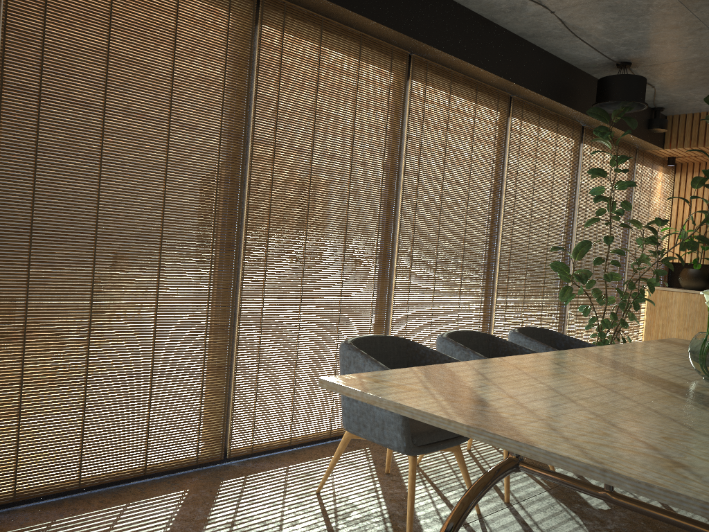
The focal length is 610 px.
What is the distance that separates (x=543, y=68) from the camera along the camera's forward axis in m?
5.84

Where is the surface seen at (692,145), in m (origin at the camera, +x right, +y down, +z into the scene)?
(4.22, -1.50, 7.67)

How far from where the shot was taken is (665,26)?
506 cm

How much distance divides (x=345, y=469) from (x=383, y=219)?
190 cm

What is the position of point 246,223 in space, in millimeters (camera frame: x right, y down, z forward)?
(-699, -277, 3989)

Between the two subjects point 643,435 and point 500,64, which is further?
point 500,64

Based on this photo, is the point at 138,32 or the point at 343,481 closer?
the point at 138,32

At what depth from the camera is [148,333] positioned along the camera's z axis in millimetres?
3584

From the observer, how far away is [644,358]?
3.83 m

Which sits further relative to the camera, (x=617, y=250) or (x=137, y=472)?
(x=617, y=250)

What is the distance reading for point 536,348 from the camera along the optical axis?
15.1ft

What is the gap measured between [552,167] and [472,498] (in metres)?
4.82

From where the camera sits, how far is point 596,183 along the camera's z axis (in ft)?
23.8

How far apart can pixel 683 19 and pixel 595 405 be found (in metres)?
3.90

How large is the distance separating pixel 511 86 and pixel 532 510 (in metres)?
3.69

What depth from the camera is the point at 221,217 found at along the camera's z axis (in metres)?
3.86

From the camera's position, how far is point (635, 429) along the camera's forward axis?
6.84 ft

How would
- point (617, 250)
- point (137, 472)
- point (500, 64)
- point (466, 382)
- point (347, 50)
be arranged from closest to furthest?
1. point (466, 382)
2. point (137, 472)
3. point (347, 50)
4. point (500, 64)
5. point (617, 250)

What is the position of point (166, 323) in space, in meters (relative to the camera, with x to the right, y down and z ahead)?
(-1.12, 0.34, 3.66)

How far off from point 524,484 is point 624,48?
4.02m

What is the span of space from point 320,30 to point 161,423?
2.82 meters

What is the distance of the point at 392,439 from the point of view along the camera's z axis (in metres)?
3.24

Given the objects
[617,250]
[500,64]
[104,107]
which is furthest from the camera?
[617,250]
